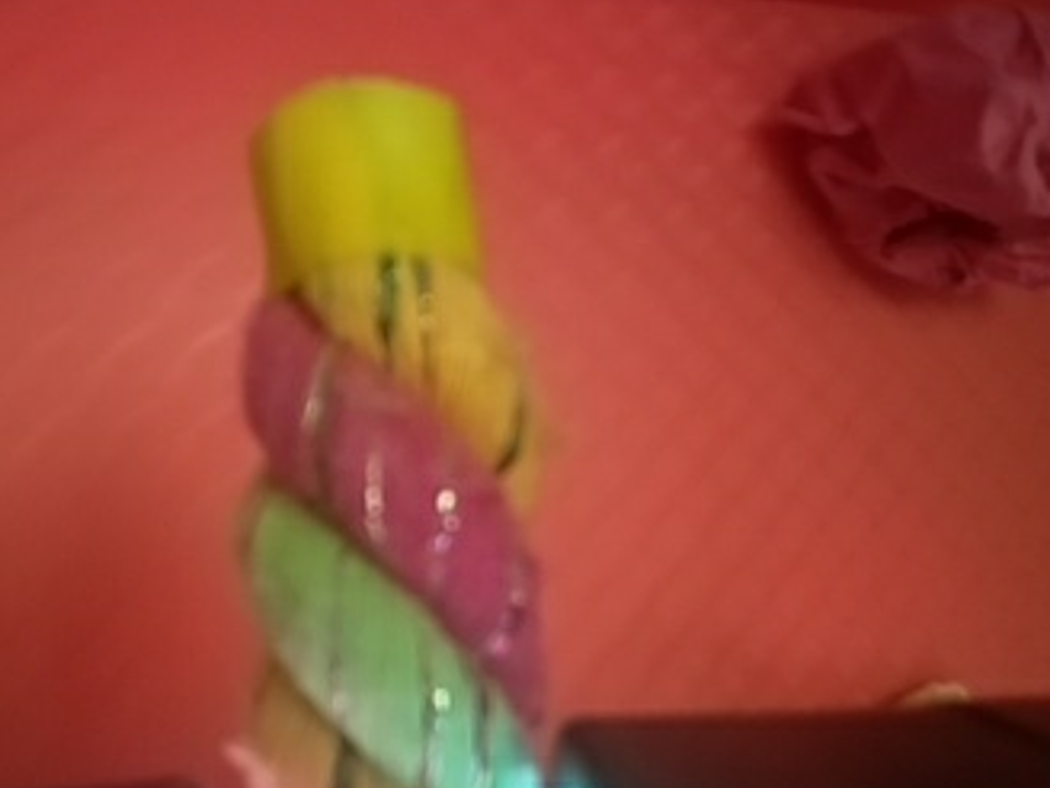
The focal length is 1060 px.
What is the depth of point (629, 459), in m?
0.17
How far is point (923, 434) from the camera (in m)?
0.18
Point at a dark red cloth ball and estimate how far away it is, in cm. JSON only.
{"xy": [961, 142], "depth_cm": 14.4}
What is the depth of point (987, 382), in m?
0.19
